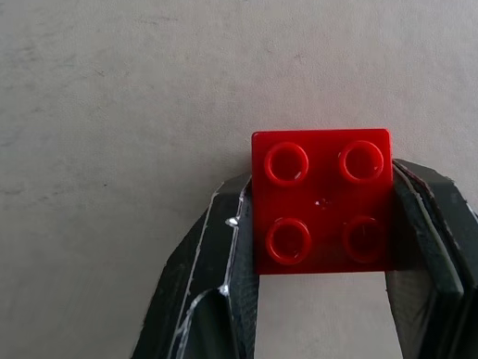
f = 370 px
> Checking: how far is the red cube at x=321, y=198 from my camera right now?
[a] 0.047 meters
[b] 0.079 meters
b
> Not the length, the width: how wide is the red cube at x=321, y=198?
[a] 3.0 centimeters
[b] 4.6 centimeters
a
